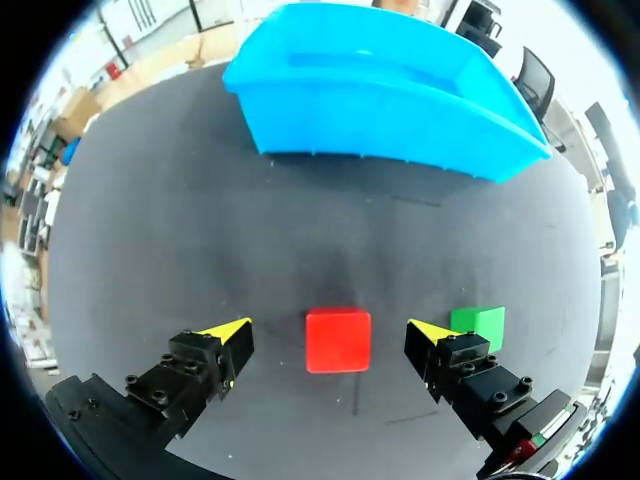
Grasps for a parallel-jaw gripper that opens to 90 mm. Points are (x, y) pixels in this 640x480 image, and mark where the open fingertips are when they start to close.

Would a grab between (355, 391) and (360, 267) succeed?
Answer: Yes

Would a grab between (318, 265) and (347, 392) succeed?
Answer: Yes

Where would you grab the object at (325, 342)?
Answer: [[287, 334], [379, 332]]

